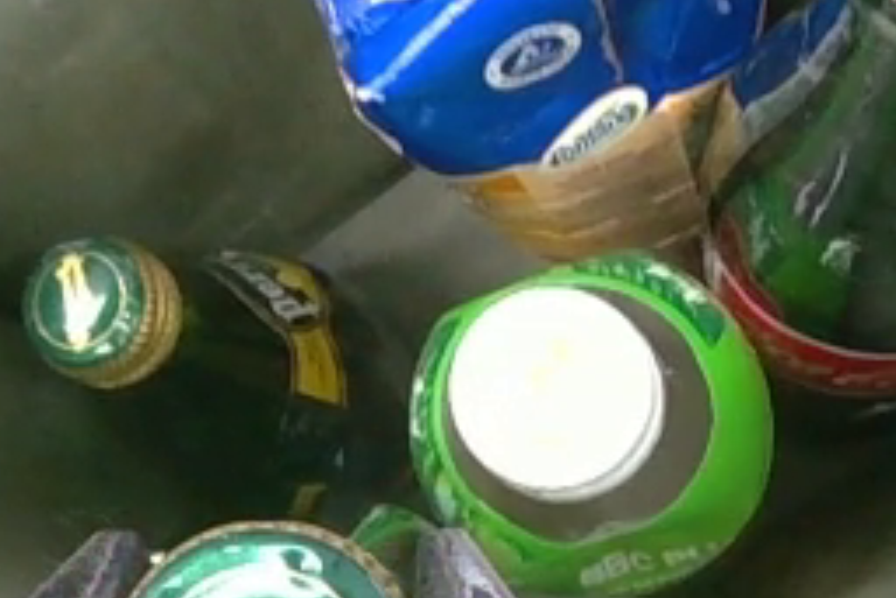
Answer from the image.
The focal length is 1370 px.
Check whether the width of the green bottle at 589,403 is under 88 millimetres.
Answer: yes
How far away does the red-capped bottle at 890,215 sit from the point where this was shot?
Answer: 199 millimetres
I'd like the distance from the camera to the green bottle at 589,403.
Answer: 196 millimetres
